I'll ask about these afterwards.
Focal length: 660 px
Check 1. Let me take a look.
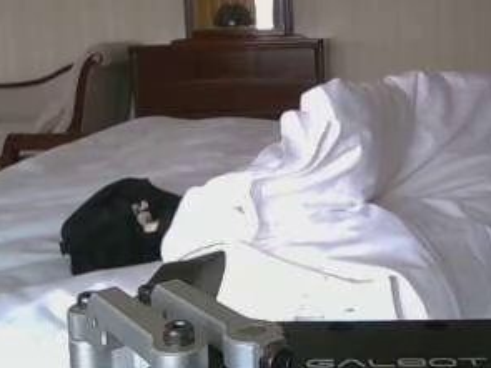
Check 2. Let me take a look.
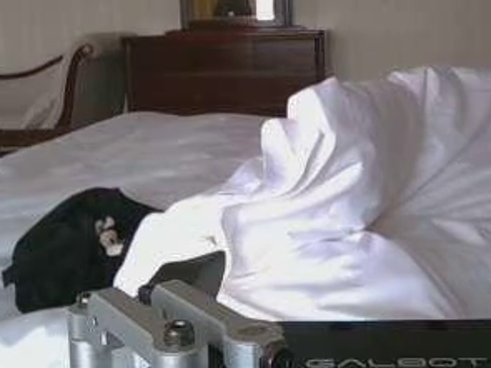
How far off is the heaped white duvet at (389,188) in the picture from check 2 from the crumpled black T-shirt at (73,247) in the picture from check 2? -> ~41.6 cm
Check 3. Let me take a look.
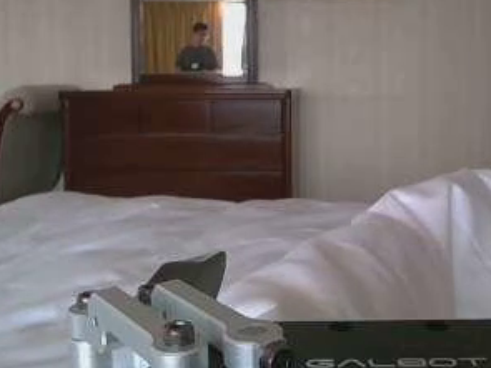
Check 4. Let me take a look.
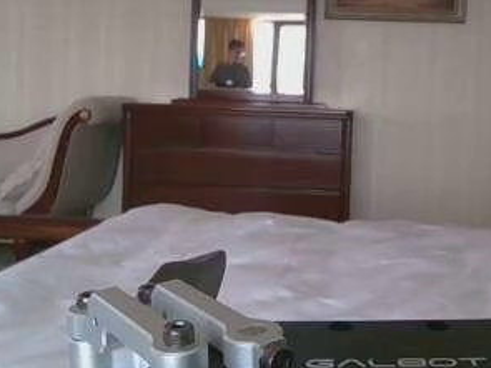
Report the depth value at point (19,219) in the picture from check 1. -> ~117.0 cm
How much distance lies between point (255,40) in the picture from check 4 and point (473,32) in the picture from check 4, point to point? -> ~123.0 cm
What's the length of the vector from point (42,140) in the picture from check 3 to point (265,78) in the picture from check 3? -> ~119.9 cm
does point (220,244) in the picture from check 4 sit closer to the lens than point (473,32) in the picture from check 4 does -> Yes
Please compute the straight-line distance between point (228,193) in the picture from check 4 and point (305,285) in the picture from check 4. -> ~218.9 cm
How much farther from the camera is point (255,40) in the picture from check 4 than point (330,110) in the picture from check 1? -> 289.8 cm
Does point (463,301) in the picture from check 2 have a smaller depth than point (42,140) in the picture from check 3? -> Yes
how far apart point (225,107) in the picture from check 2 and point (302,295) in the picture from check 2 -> ~323.2 cm
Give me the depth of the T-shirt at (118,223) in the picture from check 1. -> ~103.1 cm
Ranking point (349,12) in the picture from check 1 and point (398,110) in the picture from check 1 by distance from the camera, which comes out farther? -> Point (349,12) in the picture from check 1
